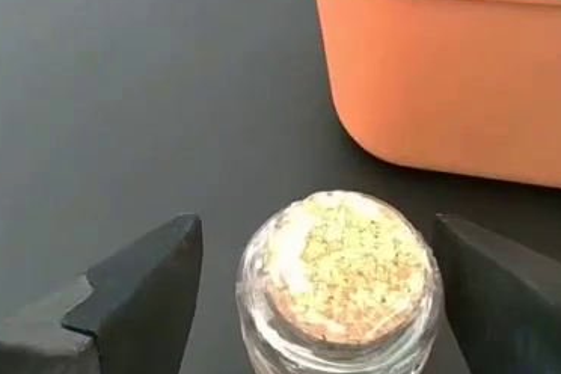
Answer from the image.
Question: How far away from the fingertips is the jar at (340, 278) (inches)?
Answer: 1.0

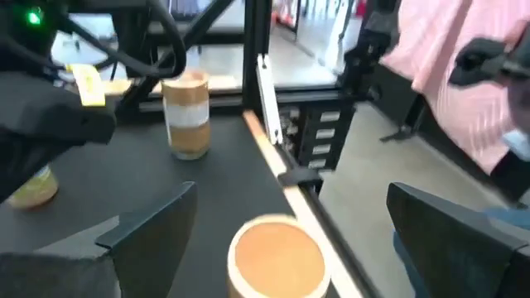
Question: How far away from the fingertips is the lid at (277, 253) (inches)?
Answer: 2.2

